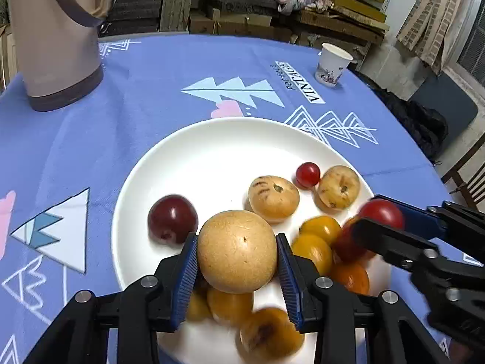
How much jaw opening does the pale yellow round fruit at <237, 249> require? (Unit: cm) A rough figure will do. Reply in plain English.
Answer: Width-wise, the pale yellow round fruit at <237, 249> comes in at 4 centimeters.
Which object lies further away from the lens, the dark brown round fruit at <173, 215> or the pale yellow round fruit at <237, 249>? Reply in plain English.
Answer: Of the dark brown round fruit at <173, 215> and the pale yellow round fruit at <237, 249>, the one farther from the camera is the dark brown round fruit.
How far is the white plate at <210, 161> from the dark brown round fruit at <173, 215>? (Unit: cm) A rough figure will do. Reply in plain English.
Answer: The vector from the white plate at <210, 161> to the dark brown round fruit at <173, 215> has a length of 9 centimeters.
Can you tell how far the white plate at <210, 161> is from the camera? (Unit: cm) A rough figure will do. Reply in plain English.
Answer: The camera is separated from the white plate at <210, 161> by 24 centimeters.
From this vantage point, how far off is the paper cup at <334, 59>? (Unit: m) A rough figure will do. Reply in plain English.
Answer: The paper cup at <334, 59> sits 0.40 meters from the camera.
